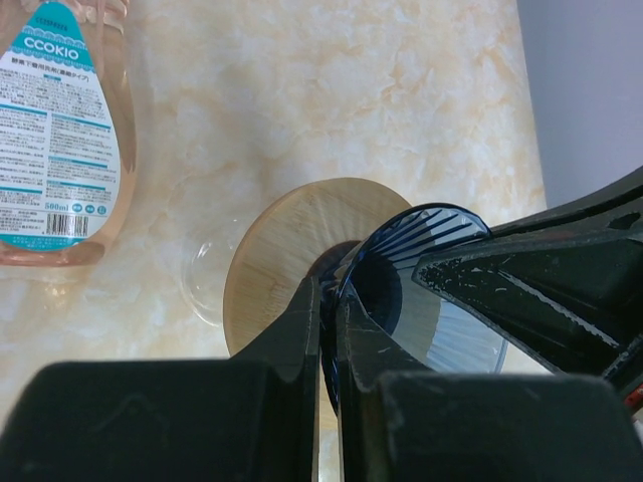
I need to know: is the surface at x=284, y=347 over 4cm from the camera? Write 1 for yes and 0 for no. 1
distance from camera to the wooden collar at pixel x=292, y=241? ~17.3cm
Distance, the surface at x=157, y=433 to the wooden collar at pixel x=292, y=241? ~14.3cm
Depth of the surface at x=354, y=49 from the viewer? ~35.3cm
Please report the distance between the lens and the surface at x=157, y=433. ~3.1cm
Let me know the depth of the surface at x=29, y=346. ~24.0cm
